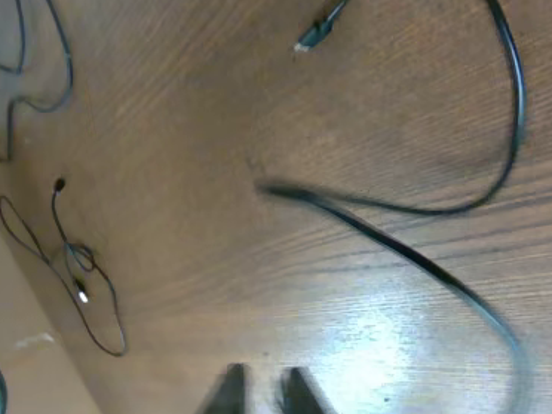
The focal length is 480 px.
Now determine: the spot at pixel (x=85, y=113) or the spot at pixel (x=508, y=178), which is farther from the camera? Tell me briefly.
The farther one is the spot at pixel (x=85, y=113).
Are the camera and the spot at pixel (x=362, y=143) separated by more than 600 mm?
nope
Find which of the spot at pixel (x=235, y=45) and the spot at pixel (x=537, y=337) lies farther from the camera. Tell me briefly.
The spot at pixel (x=235, y=45) lies farther out.
